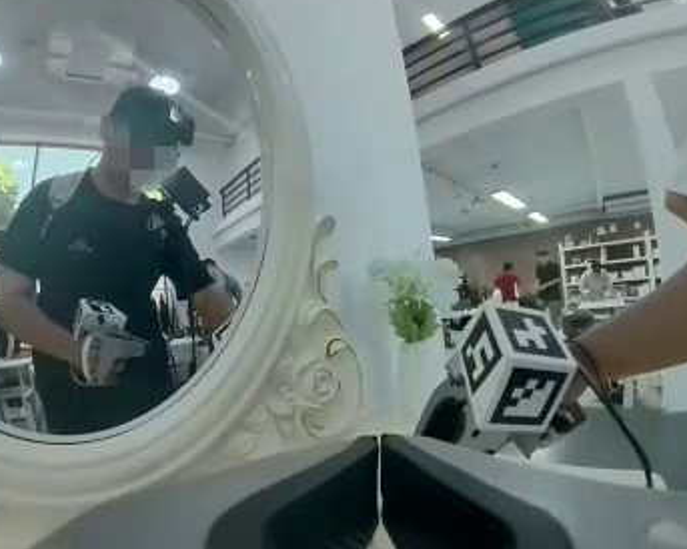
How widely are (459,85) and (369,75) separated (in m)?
2.61

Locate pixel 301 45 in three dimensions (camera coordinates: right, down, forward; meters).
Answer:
(-0.083, -0.402, 0.466)

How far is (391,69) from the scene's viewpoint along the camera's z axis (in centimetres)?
70.8

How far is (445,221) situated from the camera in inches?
183.43

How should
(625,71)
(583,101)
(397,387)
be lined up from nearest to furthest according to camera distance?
(397,387) < (625,71) < (583,101)

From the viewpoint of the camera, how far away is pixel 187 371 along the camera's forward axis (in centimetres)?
31.2

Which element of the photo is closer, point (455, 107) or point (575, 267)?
point (455, 107)

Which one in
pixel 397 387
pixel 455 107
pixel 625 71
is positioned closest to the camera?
pixel 397 387

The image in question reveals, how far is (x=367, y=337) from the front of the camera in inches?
18.91

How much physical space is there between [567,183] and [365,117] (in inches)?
179.72

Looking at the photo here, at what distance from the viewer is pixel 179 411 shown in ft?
0.89

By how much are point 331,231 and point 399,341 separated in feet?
0.71

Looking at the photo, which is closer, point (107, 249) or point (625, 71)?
point (107, 249)

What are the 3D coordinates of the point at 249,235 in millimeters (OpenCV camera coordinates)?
(-122, -51, 389)

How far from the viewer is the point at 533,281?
163.91 inches

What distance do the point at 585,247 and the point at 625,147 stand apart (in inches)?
68.36

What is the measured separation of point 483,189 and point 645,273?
9.323 feet

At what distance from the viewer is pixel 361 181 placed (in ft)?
1.76

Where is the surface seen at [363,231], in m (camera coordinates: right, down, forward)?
(0.034, -0.075, 0.519)

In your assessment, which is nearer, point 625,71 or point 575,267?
point 625,71

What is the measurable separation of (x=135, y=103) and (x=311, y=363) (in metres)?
0.39

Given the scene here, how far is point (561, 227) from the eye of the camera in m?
3.96

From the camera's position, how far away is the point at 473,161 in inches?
141.67
